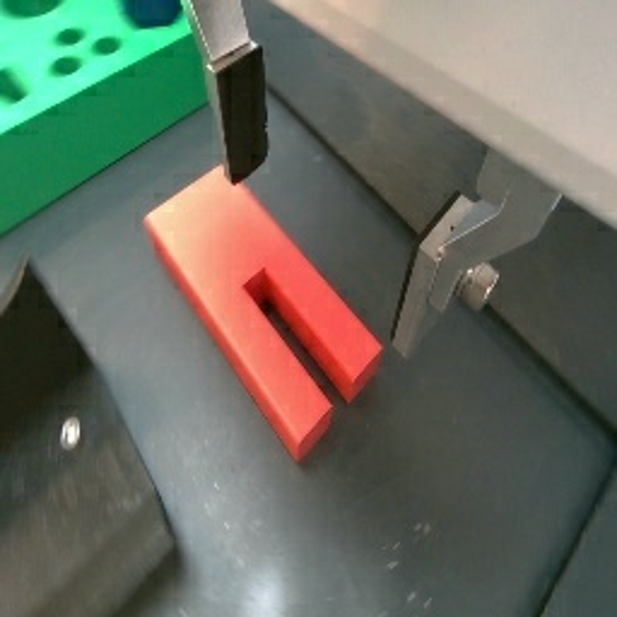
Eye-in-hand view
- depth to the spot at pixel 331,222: 277 mm.
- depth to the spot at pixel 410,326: 127 mm.
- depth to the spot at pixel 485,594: 177 mm.
